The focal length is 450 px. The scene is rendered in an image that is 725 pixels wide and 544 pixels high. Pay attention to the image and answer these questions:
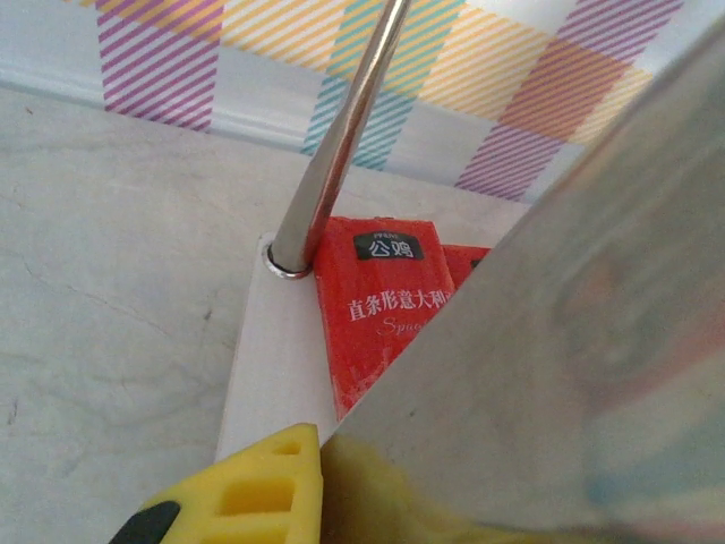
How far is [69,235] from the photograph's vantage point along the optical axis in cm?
29.6

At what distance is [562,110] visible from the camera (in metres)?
0.431

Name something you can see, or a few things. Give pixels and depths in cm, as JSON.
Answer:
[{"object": "red pack", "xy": [380, 306], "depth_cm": 23.0}, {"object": "leg", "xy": [340, 136], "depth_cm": 20.4}]

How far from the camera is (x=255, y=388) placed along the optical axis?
0.210 m

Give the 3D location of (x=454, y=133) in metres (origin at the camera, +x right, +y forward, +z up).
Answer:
(0.098, 0.441, 0.139)

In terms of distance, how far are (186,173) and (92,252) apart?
101mm

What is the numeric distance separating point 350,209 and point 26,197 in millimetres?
244

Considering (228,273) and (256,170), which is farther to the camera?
(256,170)

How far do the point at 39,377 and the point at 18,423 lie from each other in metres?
0.025

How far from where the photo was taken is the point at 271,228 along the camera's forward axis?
1.173 ft

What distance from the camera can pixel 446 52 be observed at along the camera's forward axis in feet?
1.221

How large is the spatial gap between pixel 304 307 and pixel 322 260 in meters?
0.029

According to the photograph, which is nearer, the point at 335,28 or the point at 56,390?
the point at 56,390

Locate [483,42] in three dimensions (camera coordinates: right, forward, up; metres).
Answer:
(0.106, 0.369, 0.193)

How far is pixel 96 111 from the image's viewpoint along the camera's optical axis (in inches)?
14.32

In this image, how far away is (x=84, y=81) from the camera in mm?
360

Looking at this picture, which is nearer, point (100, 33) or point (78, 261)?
point (78, 261)

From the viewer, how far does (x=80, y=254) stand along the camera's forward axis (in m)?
0.291
